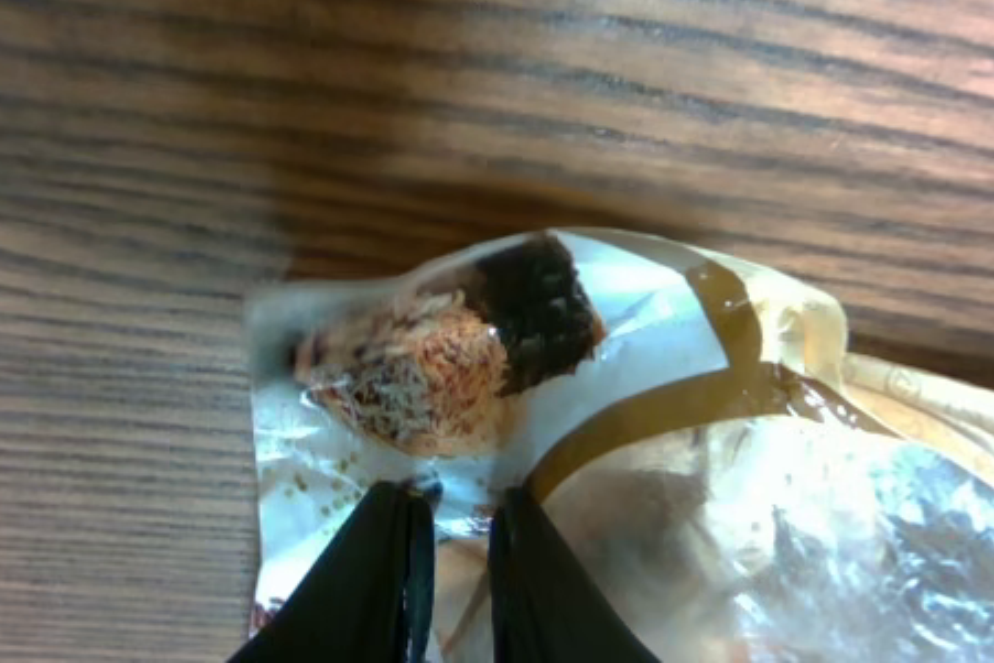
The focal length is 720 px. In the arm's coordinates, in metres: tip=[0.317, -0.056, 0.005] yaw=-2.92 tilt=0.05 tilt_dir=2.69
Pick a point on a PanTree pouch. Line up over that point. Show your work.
PanTree pouch: pixel (820, 505)
Spot straight below the gripper: (447, 507)
Gap right in the picture ≈ 0.060 m
Gap up in the picture ≈ -0.011 m
Picture right, in the arm's axes = (cos(yaw), sin(yaw)) = (cos(-2.92), sin(-2.92)) = (-0.976, -0.220)
Picture up, in the arm's axes = (-sin(yaw), cos(yaw)) = (0.220, -0.976)
Move = gap right × picture right + gap up × picture up = 0.060 × (-0.976, -0.220) + (-0.011) × (0.220, -0.976) = (-0.061, -0.002) m
Target = tip + move = (0.317, -0.056) + (-0.061, -0.002) = (0.256, -0.058) m
Distance to move = √((-0.061)² + (-0.002)²) = 0.061 m
Lined up before the move (within 0.02 m)? 0.061 ≥ 0.02, so no
